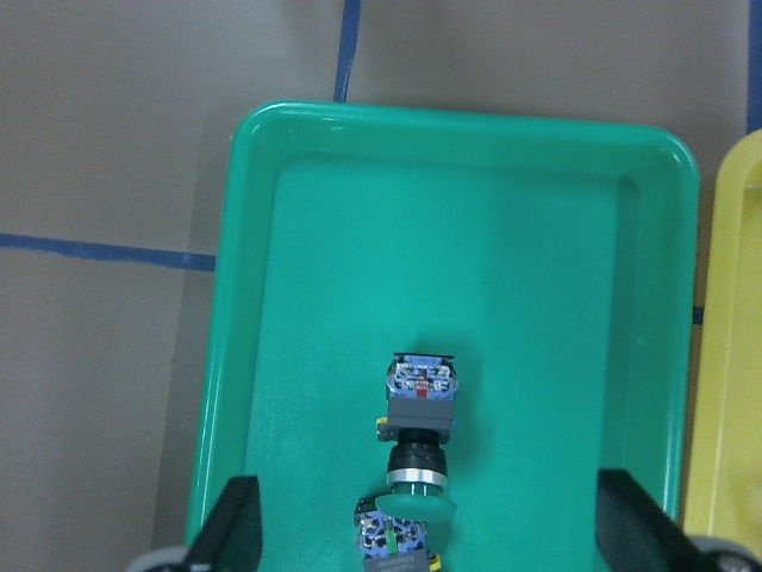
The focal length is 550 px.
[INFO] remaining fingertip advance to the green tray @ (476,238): 16.7 cm.
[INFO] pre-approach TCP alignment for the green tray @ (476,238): Right by 4.1 cm; up by 6.7 cm.
